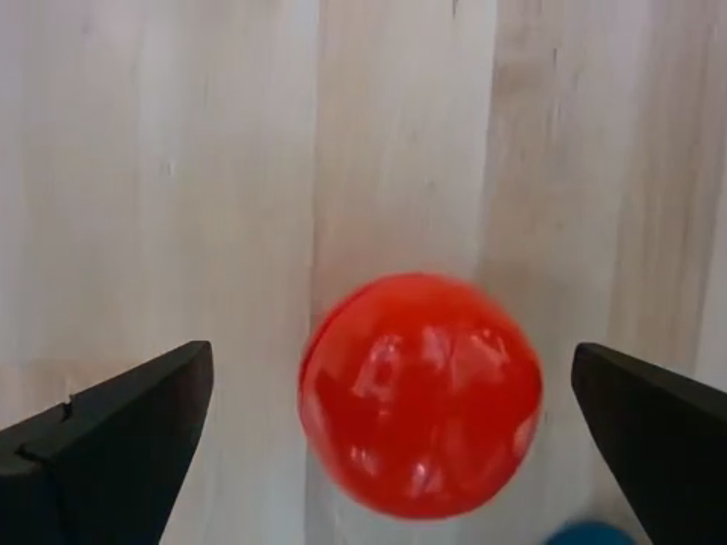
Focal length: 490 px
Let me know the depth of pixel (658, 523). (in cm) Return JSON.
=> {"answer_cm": 8.3}
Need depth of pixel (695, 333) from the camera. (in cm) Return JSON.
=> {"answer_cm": 15.3}
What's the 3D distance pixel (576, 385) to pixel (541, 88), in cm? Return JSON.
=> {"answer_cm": 8.2}
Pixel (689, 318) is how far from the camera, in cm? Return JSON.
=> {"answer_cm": 15.2}
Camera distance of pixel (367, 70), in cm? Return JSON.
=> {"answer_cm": 13.1}
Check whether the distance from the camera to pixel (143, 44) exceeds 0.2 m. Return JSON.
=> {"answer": false}
